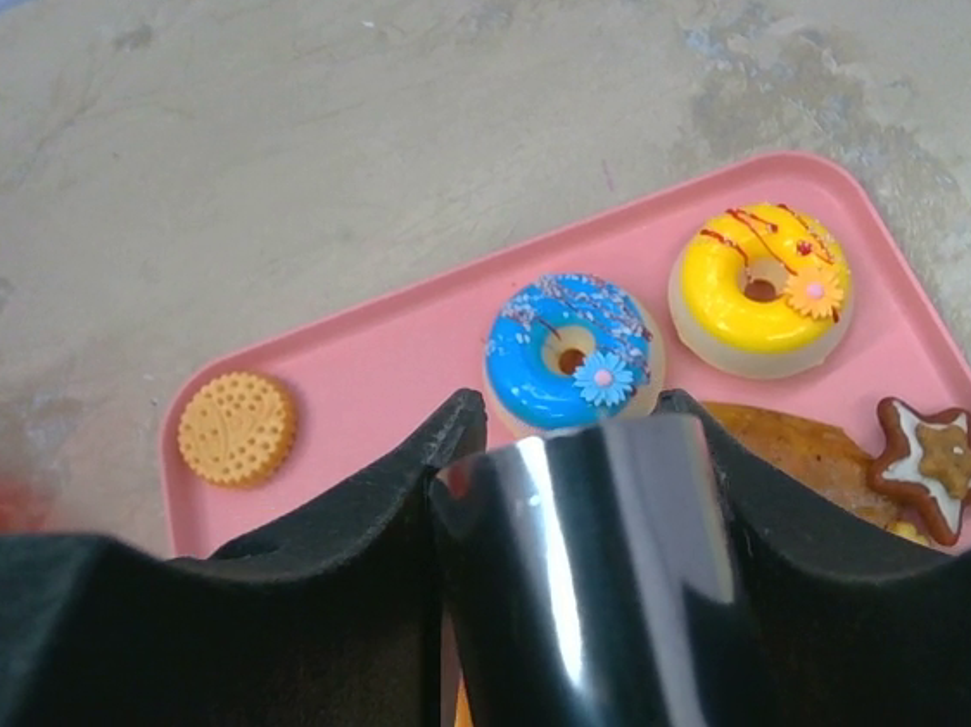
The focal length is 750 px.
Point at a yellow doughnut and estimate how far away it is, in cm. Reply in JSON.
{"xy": [761, 297], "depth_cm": 28.3}
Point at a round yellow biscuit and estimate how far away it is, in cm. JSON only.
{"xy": [237, 420], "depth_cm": 30.3}
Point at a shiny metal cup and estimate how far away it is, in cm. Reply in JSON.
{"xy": [593, 587], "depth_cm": 7.6}
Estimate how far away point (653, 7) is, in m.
0.371
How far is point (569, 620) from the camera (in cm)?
7.5
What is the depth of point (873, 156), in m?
0.325
